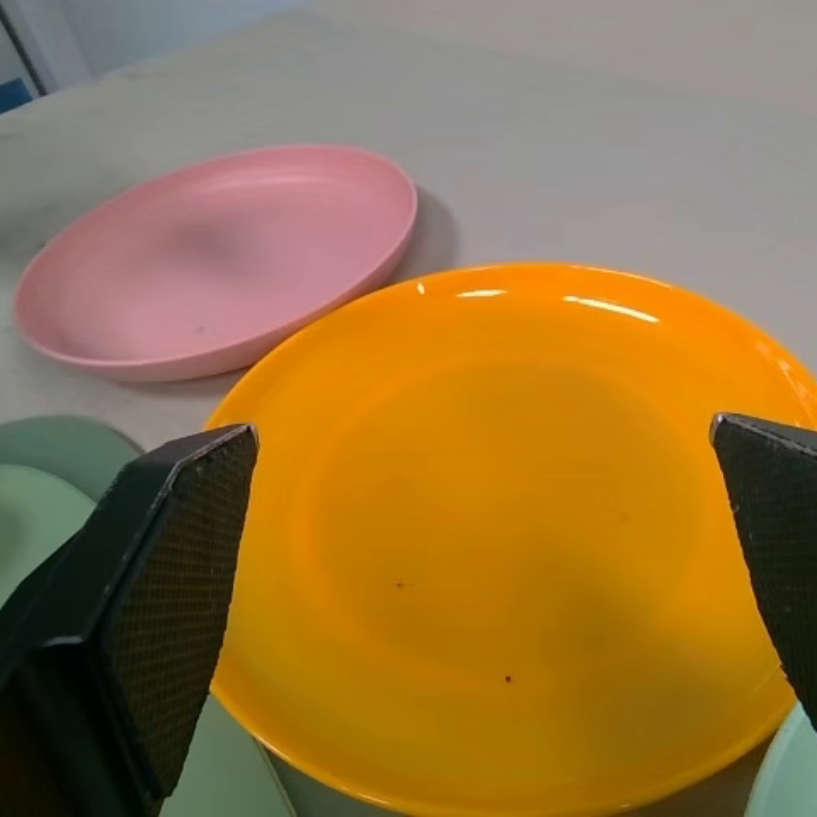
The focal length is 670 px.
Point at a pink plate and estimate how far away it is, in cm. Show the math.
Pixel: (201, 264)
Endpoints: (23, 330), (415, 200)
Apparent span = √((415 − 23)² + (330 − 200)²) = 413 px
True span ≈ 18.5 cm
Distance = focal length × true span / apparent span = 670 × 18.5 / 413 = 30.0 cm
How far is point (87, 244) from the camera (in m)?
0.359
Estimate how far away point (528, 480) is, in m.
0.203
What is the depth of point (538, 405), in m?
0.223
